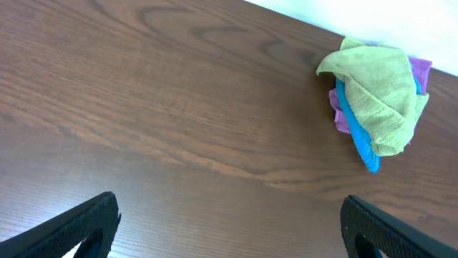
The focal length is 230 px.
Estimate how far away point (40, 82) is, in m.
0.371
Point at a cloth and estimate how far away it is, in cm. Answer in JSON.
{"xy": [373, 69], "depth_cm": 42.8}
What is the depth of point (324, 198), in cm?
42.5
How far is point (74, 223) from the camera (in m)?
0.069
